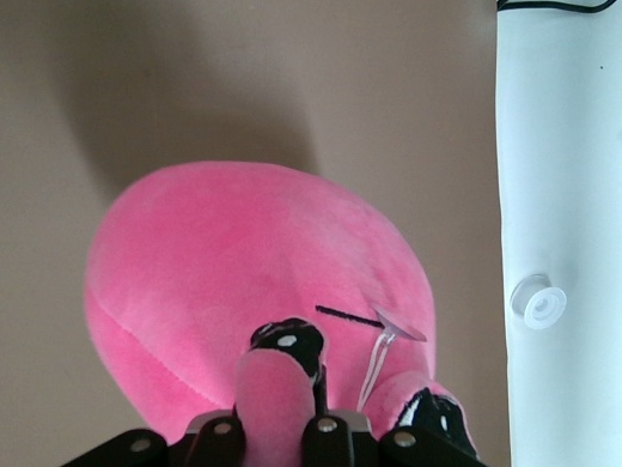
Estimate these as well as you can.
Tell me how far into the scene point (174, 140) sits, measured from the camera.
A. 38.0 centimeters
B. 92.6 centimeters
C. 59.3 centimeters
A
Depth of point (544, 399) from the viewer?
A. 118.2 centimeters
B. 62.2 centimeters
B
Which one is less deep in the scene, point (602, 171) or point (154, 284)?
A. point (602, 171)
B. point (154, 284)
B
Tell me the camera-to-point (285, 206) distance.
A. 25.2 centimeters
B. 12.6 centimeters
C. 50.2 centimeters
A
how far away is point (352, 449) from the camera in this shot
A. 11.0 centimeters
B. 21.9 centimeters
A
